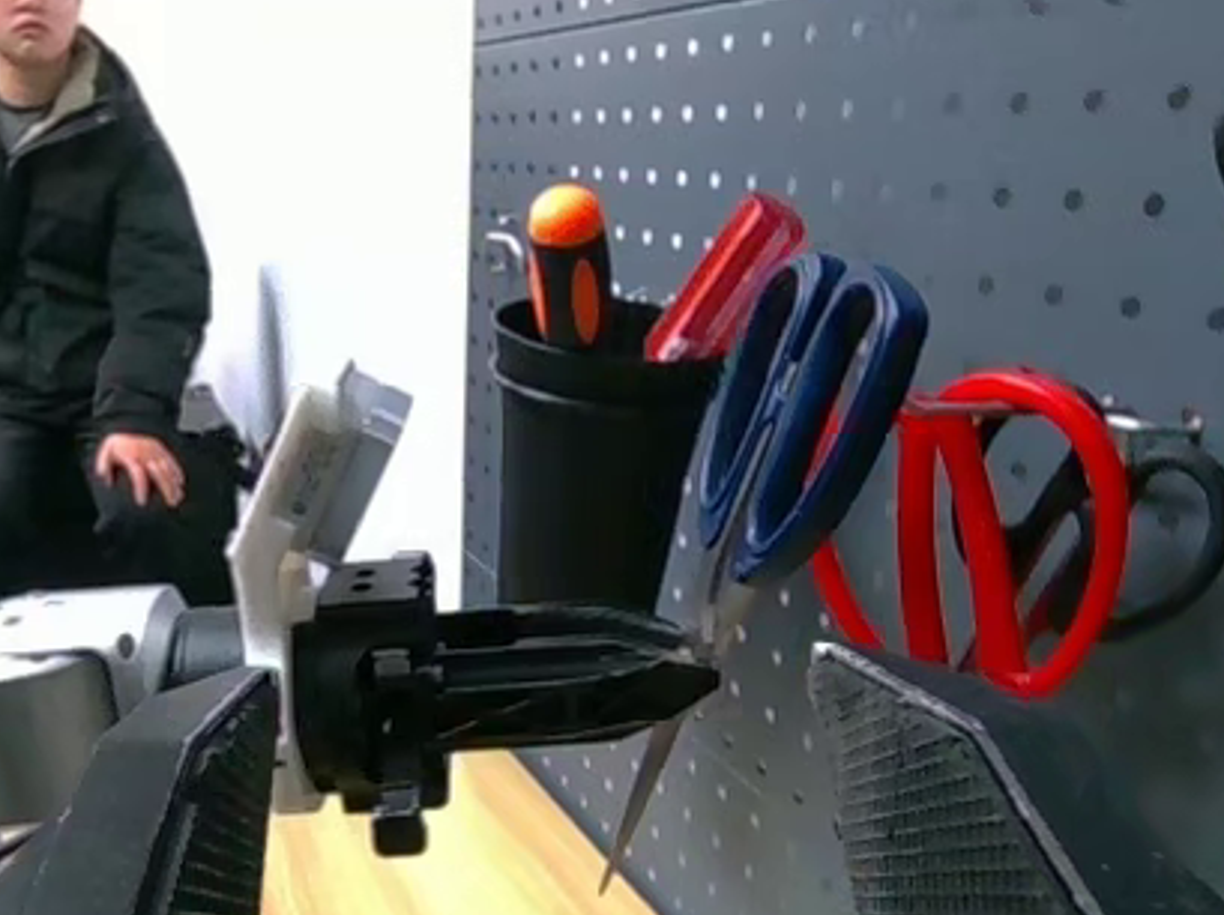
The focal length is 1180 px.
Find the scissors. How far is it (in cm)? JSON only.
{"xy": [785, 467], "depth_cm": 25.9}
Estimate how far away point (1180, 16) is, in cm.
27.2
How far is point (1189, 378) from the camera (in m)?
0.283
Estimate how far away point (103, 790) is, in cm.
7.7
